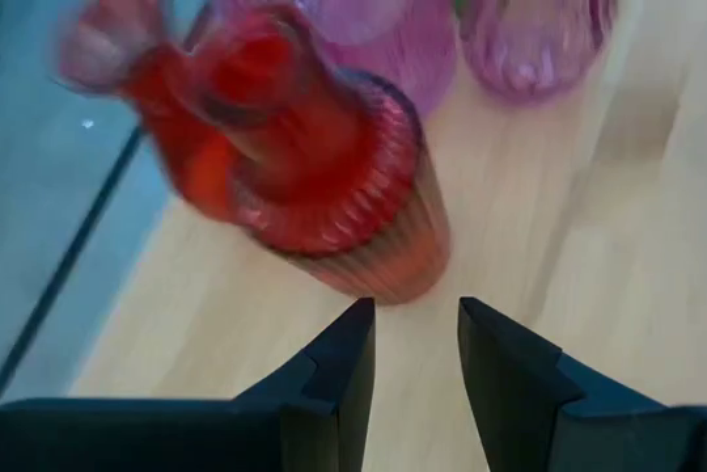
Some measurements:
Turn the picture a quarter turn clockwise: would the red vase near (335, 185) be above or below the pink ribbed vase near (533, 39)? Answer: above
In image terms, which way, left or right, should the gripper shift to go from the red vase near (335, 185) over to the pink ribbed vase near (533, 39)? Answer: right
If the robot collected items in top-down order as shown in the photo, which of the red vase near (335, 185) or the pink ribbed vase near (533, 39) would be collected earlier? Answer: the pink ribbed vase
